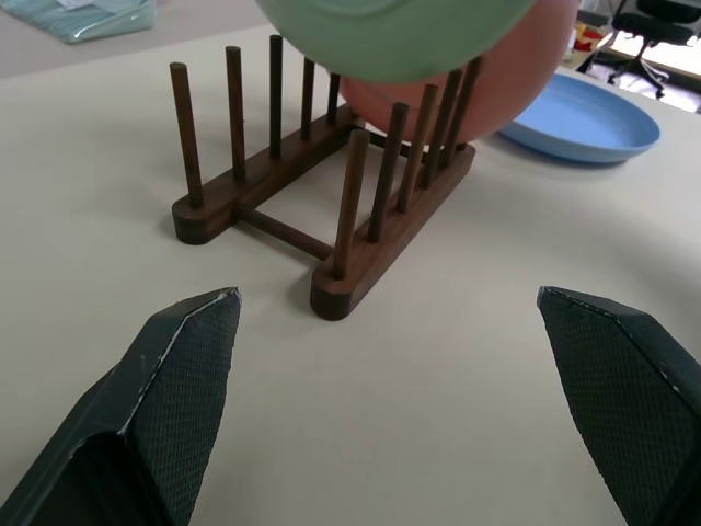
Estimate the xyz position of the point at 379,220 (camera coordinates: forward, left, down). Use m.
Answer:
(0.236, -0.015, -0.024)

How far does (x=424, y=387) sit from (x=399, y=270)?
0.265 feet

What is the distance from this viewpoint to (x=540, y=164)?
1.270 feet

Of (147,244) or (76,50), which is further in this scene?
(76,50)

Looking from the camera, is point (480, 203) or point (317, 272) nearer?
point (317, 272)

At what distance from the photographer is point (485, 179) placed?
0.354 metres

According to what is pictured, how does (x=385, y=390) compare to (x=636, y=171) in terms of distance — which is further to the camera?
(x=636, y=171)

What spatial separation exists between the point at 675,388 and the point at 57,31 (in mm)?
591

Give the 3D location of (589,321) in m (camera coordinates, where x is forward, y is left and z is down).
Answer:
(0.082, -0.046, 0.011)

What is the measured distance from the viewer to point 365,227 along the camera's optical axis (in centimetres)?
25.5

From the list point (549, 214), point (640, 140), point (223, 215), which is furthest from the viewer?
point (640, 140)

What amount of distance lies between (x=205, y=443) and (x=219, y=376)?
0.014 meters

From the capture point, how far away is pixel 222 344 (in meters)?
0.091

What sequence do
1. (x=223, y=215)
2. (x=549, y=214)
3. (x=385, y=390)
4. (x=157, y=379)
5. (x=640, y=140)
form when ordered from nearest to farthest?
(x=157, y=379) < (x=385, y=390) < (x=223, y=215) < (x=549, y=214) < (x=640, y=140)

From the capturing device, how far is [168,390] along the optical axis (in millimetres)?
65

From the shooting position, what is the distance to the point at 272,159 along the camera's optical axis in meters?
0.299

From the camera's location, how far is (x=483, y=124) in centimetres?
30.8

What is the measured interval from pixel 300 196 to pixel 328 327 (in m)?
0.116

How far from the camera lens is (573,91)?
50.9 centimetres

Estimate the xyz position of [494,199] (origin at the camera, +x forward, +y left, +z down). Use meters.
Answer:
(0.333, -0.111, -0.050)

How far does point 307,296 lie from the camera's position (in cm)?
23.3

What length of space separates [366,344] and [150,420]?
159 mm

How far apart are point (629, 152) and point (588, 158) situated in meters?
0.038
